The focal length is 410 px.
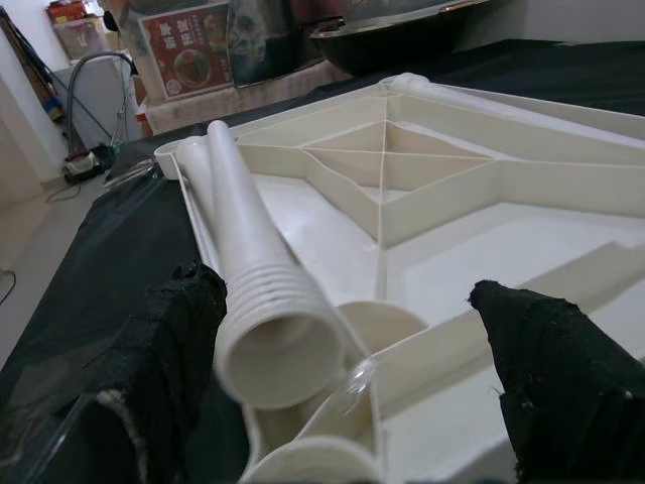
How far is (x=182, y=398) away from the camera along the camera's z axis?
7.7cm

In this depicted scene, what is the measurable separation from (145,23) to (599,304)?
1.069m

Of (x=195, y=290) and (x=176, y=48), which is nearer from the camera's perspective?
(x=195, y=290)

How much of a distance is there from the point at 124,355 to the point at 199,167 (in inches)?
13.14

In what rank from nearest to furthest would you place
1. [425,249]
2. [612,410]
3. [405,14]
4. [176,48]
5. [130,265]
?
[612,410] → [425,249] → [130,265] → [405,14] → [176,48]

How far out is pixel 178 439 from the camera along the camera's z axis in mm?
75

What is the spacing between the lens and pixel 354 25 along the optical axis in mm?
850

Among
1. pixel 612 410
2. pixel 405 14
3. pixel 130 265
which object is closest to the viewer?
pixel 612 410

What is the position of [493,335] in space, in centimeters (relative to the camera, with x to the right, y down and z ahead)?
(3.8, 2.1, 9.5)

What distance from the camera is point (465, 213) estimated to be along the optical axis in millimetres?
276

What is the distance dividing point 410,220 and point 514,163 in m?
0.079

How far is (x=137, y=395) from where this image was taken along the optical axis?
6.2 centimetres

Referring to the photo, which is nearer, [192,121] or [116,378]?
[116,378]

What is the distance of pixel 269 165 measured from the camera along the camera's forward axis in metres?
0.420

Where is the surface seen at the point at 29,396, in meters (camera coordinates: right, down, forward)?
(-0.163, 0.084, 0.225)

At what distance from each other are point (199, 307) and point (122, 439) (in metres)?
0.032

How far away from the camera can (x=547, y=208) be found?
266 mm

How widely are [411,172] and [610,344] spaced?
0.263 m

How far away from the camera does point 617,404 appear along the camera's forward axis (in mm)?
60

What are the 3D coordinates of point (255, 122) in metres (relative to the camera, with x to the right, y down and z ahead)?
(-0.089, -0.150, 0.510)

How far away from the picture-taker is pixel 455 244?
25.1 centimetres

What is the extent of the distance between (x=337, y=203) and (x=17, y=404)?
23.5 centimetres

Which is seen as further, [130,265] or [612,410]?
[130,265]
